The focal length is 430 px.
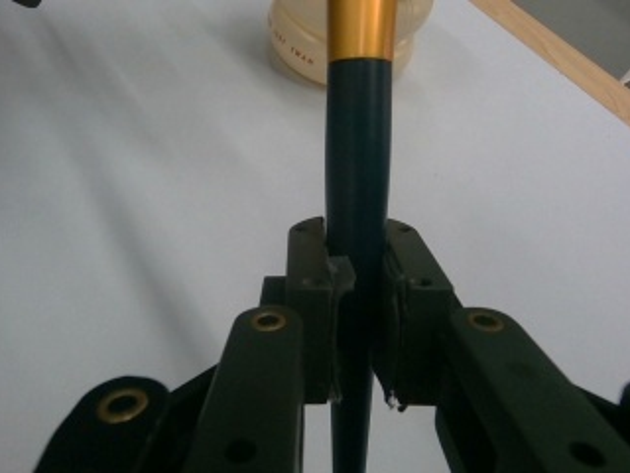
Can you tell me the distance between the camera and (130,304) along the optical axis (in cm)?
18.5

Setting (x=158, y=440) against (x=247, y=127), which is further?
(x=247, y=127)

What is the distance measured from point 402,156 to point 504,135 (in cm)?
8.7

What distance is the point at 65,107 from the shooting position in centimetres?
23.6

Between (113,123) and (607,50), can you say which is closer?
(113,123)

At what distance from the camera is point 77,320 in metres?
0.177

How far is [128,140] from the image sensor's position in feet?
0.762

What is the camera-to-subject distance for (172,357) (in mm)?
176

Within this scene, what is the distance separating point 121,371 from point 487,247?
0.195 m

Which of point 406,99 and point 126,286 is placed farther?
point 406,99

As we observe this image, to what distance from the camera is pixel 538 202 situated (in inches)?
10.62

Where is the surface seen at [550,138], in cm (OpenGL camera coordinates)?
(17.0, 7.0, -30.9)

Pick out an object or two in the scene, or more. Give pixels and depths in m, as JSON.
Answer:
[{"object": "cream jar", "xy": [298, 46], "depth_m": 0.267}]

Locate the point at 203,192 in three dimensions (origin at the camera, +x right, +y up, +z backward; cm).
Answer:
(-5.8, 2.3, -22.4)

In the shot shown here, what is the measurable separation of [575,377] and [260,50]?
10.74 inches

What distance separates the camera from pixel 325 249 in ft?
0.294

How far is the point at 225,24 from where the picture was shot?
305 millimetres
